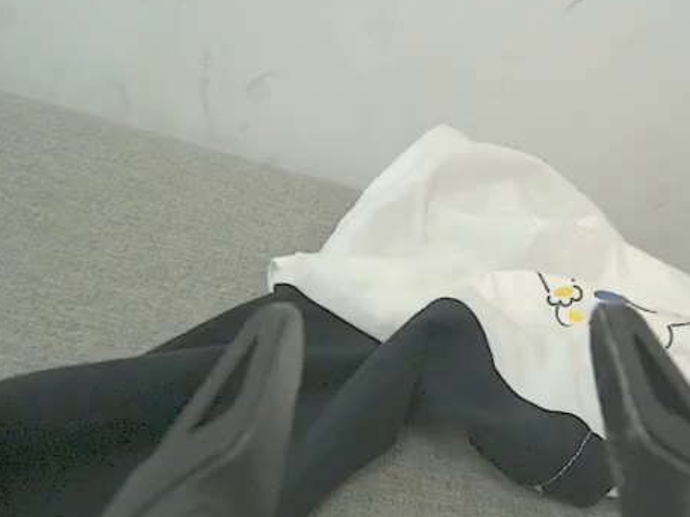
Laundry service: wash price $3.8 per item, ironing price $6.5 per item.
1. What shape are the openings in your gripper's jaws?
They are narrow and roughly triangular.
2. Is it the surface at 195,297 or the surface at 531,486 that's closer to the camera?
Of the surface at 531,486 and the surface at 195,297, the one nearer the lens is the surface at 531,486.
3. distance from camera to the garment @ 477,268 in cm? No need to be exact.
The z-distance from the camera to the garment @ 477,268 is 35 cm.
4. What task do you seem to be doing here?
You seem to be about to pick up or sort some crumpled fabric.
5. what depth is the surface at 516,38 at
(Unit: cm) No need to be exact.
The surface at 516,38 is at a depth of 52 cm.
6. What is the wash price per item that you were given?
$3.8 per item
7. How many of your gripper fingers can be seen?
Two
